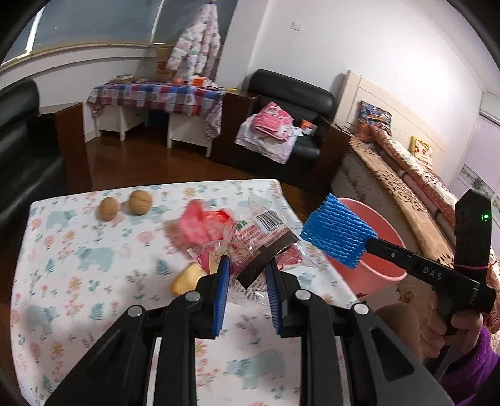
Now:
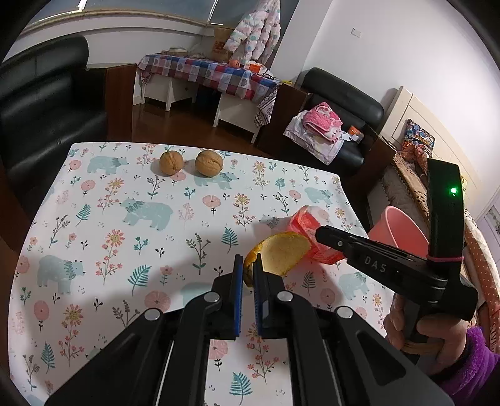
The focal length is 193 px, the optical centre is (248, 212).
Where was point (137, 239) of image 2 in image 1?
[91, 282]
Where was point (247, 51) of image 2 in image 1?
[189, 67]
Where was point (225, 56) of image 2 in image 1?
[168, 75]
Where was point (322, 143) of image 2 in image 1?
[274, 144]
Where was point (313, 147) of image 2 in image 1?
[266, 150]
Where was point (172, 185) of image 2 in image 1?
[112, 228]
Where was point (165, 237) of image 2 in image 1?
[111, 276]
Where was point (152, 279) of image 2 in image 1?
[106, 313]
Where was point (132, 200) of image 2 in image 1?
[83, 249]
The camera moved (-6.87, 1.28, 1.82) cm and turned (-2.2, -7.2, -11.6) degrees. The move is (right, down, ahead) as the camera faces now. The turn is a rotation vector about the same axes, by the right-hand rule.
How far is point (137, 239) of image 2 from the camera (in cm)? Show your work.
Same point in image 1: (91, 282)
Lens distortion: too large to triangulate
Depth by eye ≈ 17.2 cm
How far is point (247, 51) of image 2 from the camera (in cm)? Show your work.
Same point in image 1: (189, 67)
Lens distortion: too large to triangulate
Depth by eye ≈ 111.4 cm
